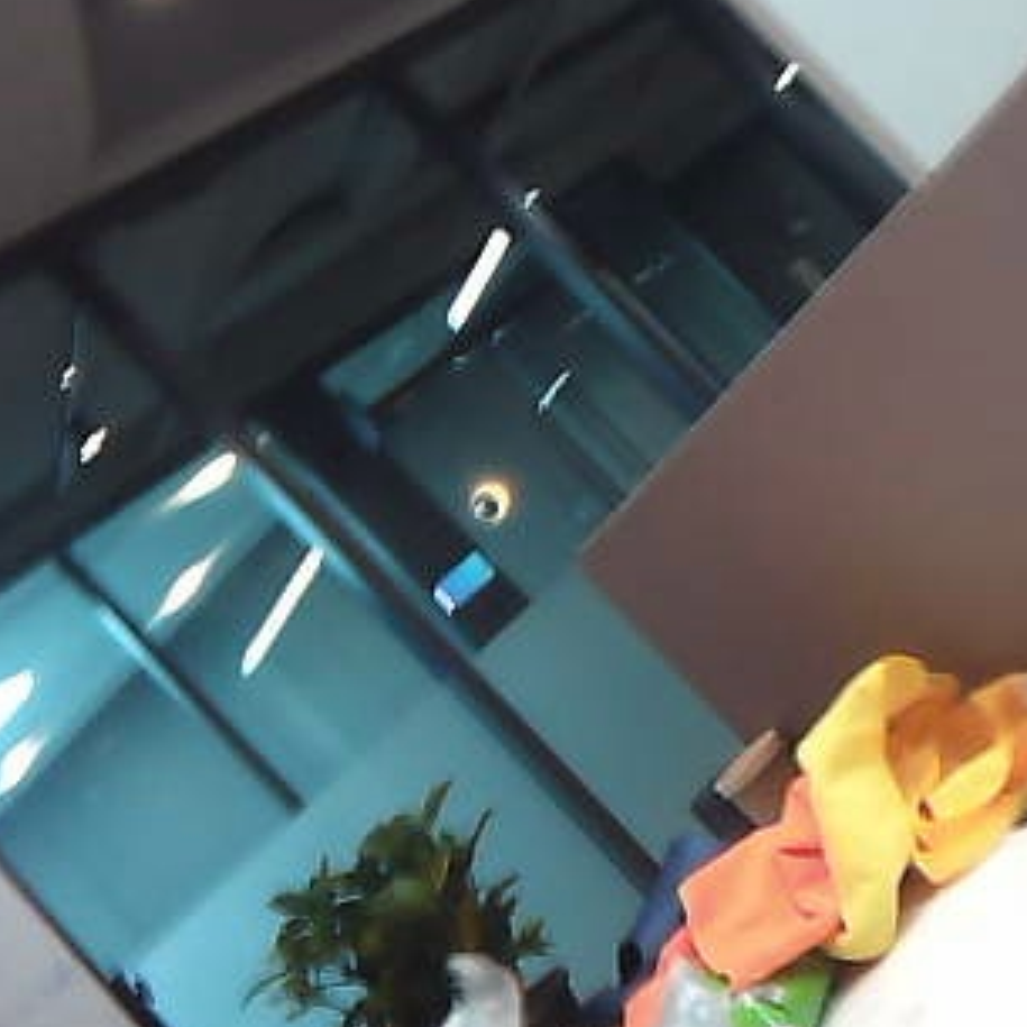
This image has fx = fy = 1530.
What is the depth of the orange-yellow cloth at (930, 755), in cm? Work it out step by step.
Actual size ~ 18.6 cm
Endpoints: (826, 854), (1011, 681)
Apparent size = sqrt((1011 - 826)**2 + (854 - 681)**2) = 253 px
Depth = focal length * actual size / apparent size = 1530 * 18.6 / 253 = 112.5 cm
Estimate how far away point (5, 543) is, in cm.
425.2
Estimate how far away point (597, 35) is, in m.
4.759
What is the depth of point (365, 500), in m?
4.564
